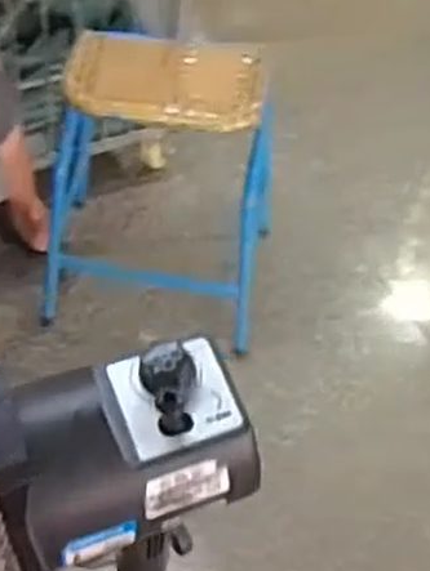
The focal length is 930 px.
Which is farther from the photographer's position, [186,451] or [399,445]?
[399,445]

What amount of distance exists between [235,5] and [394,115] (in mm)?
603

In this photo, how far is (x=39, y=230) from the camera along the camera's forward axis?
1840 mm

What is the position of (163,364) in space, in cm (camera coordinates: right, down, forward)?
(-2.9, 4.5, 52.9)

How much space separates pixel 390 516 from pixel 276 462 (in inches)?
8.51

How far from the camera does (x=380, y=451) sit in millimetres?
1681

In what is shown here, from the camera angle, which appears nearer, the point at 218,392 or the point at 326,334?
the point at 218,392

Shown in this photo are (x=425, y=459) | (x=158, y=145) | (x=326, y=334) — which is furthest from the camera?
(x=158, y=145)

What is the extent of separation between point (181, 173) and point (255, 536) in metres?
0.85

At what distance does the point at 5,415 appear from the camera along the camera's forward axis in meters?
0.50

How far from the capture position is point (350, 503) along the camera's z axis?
160.5 cm

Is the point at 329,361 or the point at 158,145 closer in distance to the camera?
the point at 329,361

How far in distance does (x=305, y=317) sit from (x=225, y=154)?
1.427ft

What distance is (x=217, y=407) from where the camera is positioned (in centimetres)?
53.0

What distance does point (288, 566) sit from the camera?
5.004ft

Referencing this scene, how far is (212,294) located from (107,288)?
0.22m

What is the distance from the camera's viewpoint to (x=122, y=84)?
1544mm

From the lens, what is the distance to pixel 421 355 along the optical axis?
182.2cm

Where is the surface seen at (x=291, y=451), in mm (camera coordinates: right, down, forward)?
(137, 300, 1668)

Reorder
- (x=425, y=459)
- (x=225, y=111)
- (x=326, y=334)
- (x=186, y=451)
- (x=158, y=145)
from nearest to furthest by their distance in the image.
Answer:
(x=186, y=451), (x=225, y=111), (x=425, y=459), (x=326, y=334), (x=158, y=145)

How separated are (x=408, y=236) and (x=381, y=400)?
47.0 cm

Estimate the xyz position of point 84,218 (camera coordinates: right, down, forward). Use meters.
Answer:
(-0.279, -0.141, 2.003)

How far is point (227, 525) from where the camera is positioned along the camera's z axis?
1.55 meters
